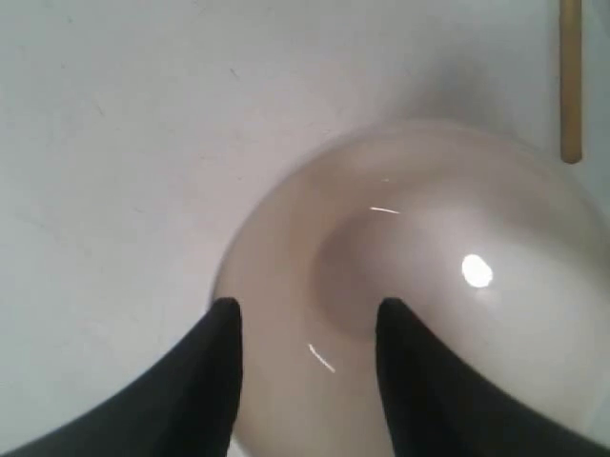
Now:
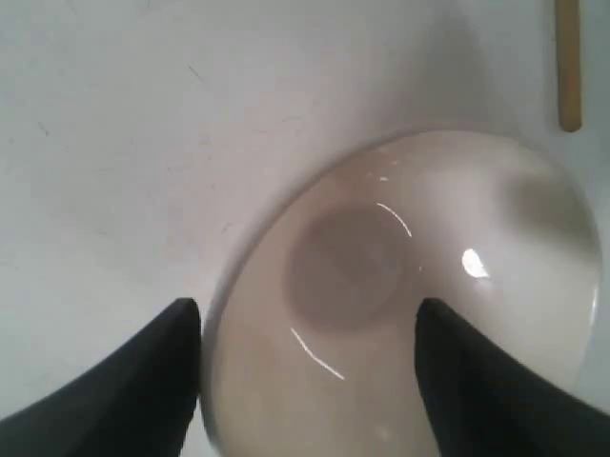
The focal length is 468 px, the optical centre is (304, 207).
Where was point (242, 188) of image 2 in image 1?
[267, 188]
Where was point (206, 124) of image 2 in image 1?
[241, 127]
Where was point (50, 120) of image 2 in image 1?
[109, 110]
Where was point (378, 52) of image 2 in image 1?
[397, 81]
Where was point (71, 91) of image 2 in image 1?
[131, 88]
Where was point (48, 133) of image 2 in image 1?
[106, 121]
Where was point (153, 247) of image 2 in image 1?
[183, 233]
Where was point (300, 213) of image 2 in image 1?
[317, 217]
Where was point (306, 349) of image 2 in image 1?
[312, 347]
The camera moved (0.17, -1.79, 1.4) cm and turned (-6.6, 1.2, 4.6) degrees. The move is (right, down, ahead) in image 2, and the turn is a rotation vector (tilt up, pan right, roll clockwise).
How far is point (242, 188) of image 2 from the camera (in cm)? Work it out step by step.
Match in image 1: (267, 188)
Lens distortion: small
Corrected for the turn = (267, 188) rotated by (6.6, -1.2, -4.6) degrees = (253, 137)
Shift in y = 137 - 188 = -51 px
Pixels from centre = 137 - 207 = -70 px
Depth = (focal length × move down - pixels from centre × move ahead) / shift = (468 × (-1.79) - (-70) × 1.4) / (-51) = (-837.72 - (-98)) / (-51) = -739.72 / (-51) = 14.5 cm
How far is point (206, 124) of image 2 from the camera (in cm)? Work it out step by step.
Match in image 1: (241, 127)
Lens distortion: small
Corrected for the turn = (241, 127) rotated by (6.6, -1.2, -4.6) degrees = (221, 76)
Shift in y = 76 - 124 = -48 px
Pixels from centre = 76 - 207 = -131 px
Depth = (focal length × move down - pixels from centre × move ahead) / shift = (468 × (-1.79) - (-131) × 1.4) / (-48) = (-837.72 - (-183.4)) / (-48) = -654.32 / (-48) = 13.6 cm
